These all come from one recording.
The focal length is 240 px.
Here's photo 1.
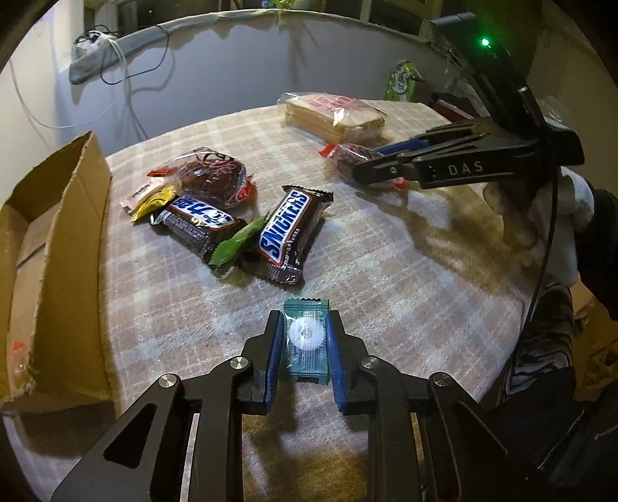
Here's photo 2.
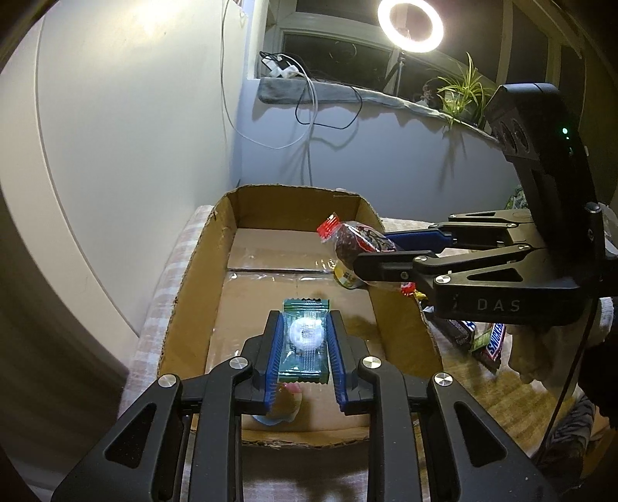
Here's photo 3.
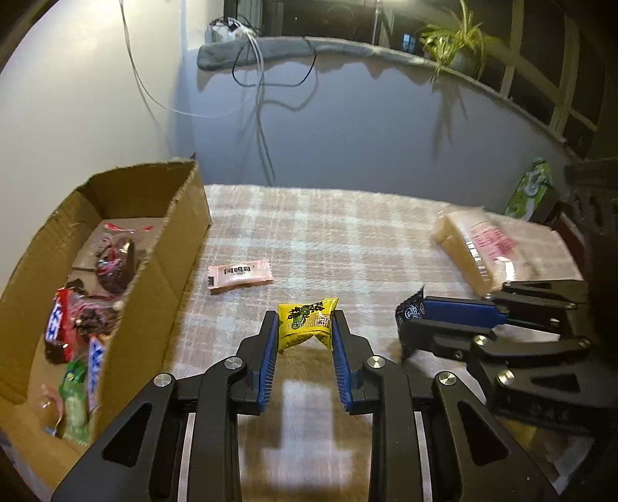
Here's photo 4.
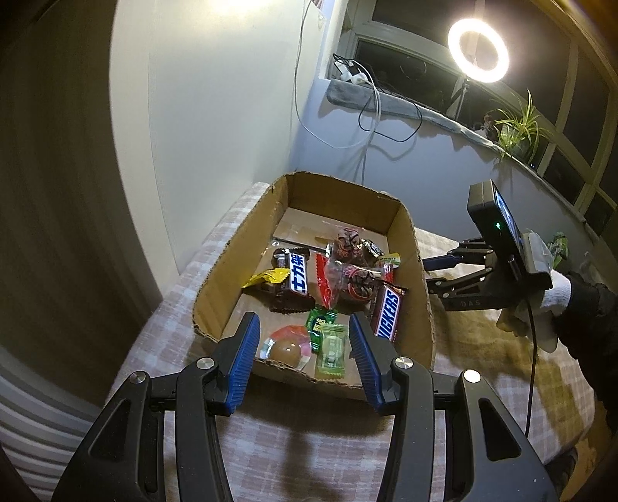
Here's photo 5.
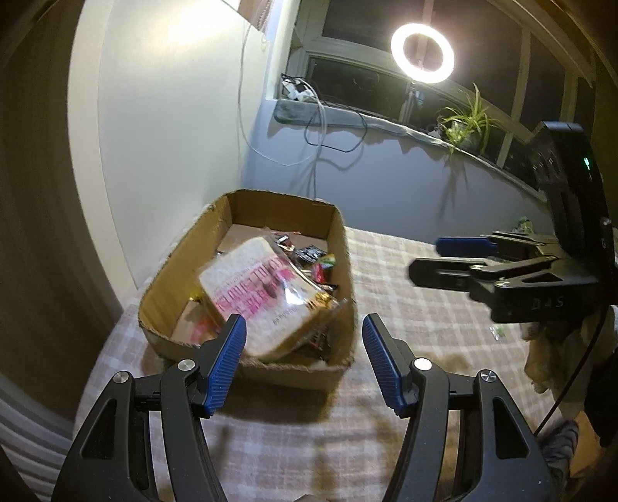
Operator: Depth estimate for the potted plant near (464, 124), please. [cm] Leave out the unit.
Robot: 60.4
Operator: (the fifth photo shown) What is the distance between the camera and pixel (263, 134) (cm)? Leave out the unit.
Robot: 68.8
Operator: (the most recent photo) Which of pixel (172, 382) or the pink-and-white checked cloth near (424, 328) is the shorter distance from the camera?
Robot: pixel (172, 382)
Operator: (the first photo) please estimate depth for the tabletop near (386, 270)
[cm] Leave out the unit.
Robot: 15.3
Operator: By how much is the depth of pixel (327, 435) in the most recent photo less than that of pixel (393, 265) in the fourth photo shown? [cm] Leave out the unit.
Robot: 10.6
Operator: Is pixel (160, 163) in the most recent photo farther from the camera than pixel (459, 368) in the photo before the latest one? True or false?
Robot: True.
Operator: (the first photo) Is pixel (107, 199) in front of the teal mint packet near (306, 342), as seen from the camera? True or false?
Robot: False.
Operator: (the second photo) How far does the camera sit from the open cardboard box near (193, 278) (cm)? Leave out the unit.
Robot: 17.0
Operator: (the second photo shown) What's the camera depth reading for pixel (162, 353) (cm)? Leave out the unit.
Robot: 11.4
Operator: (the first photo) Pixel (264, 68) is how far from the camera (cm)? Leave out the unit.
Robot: 53.9
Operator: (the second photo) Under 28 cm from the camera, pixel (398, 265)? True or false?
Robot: True.
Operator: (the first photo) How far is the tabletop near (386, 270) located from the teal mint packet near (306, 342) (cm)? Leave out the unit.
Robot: 7.4
